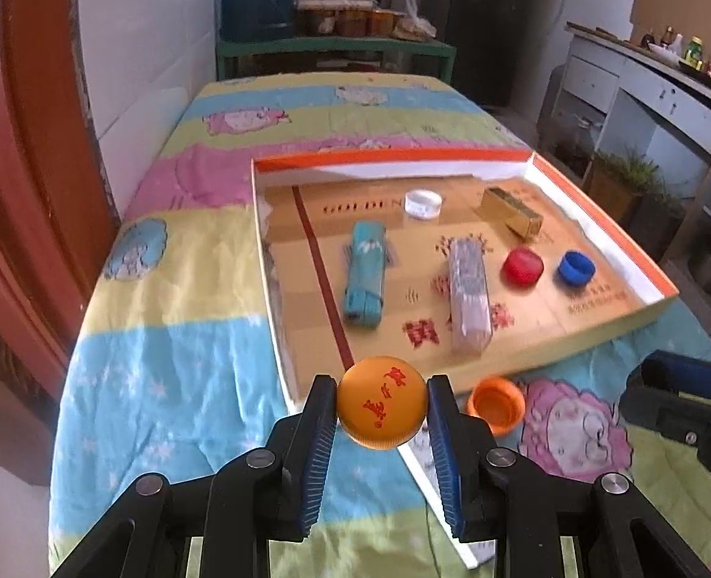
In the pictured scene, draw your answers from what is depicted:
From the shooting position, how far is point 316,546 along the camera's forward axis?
13.4 centimetres

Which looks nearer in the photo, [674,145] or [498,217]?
[498,217]

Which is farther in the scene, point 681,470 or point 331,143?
point 331,143

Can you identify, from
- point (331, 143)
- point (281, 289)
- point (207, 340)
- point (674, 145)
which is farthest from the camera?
point (674, 145)

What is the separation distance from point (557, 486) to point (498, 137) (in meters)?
0.51

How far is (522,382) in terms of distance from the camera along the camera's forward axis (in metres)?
0.20

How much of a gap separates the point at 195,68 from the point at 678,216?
1486 mm

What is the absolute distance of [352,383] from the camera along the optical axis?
11.5cm

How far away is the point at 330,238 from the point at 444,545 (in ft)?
0.68

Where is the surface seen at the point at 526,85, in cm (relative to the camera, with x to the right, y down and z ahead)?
(112.6, -138.4, 208.1)

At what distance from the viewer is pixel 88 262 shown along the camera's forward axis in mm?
239

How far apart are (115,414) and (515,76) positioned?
272.7 cm

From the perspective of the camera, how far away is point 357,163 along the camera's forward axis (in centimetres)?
32.7

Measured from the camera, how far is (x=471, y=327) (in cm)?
20.1

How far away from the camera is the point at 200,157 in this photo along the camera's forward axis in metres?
0.37

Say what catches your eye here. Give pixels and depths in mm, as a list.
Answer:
- tray (605, 332): 205 mm
- orange ball (382, 400): 112 mm

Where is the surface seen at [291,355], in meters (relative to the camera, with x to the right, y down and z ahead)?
(-0.035, 0.036, 0.203)

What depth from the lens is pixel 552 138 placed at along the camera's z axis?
151.3cm
